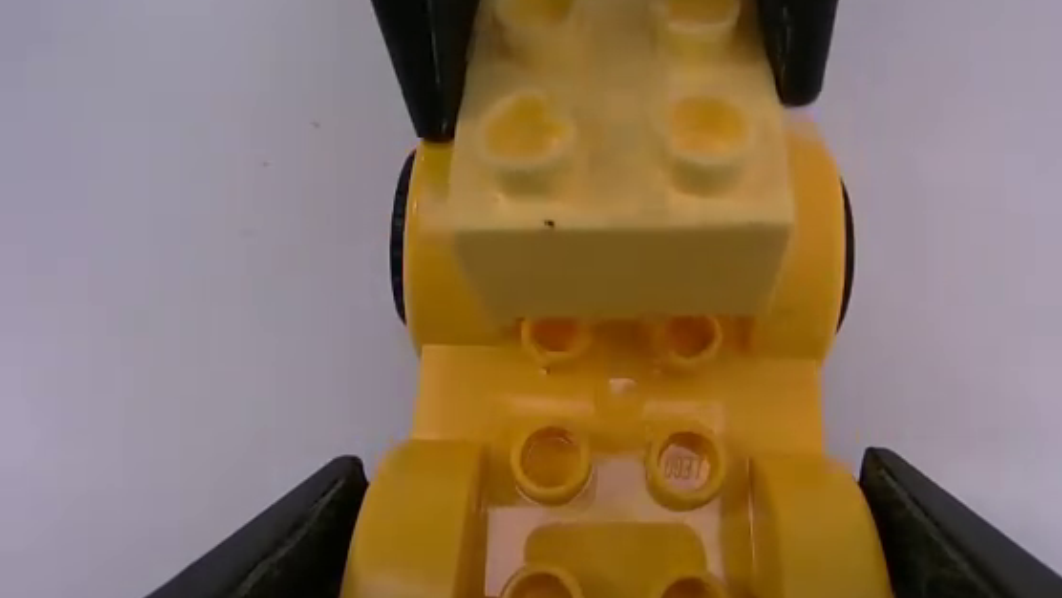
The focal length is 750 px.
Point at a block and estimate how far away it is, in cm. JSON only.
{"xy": [621, 176], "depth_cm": 7.2}
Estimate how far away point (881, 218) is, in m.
0.13
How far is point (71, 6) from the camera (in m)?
0.14
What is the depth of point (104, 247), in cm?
12.2
